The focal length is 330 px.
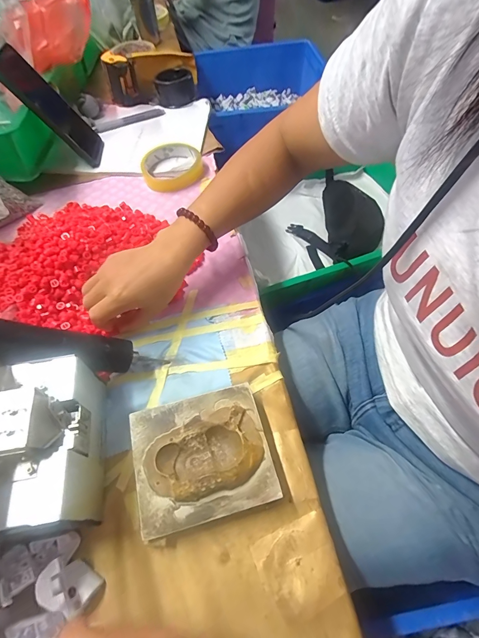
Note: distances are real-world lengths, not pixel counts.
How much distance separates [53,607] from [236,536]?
13.6 centimetres

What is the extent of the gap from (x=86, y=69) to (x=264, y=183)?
0.645 meters

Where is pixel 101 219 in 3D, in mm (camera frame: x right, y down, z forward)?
(-188, -135, 454)

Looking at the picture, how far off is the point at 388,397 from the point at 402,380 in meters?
0.023

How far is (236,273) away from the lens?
427mm

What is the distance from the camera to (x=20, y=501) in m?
0.228

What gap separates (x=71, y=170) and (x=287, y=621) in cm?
65.4

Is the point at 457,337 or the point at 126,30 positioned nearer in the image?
the point at 457,337

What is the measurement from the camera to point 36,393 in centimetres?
25.1

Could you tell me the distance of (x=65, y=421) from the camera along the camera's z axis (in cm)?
26.0

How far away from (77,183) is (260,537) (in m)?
0.567

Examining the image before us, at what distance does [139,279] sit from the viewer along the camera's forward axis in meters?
0.331

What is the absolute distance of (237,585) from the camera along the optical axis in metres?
0.262

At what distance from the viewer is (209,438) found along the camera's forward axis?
11.82 inches

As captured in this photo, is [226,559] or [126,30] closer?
[226,559]

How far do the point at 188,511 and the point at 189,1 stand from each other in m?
1.688

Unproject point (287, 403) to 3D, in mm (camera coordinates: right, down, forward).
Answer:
(48, 85, 336)

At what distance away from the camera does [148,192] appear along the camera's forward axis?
0.519 m

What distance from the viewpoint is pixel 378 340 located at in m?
0.384

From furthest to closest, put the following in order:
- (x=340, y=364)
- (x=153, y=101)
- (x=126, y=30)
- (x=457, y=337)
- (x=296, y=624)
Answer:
(x=126, y=30) > (x=153, y=101) > (x=340, y=364) > (x=296, y=624) > (x=457, y=337)

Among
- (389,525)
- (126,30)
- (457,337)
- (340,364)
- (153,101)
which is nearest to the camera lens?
(457,337)

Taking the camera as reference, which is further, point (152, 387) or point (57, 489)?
point (152, 387)

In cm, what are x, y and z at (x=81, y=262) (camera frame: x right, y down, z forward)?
(-19.5, -7.0, 41.3)
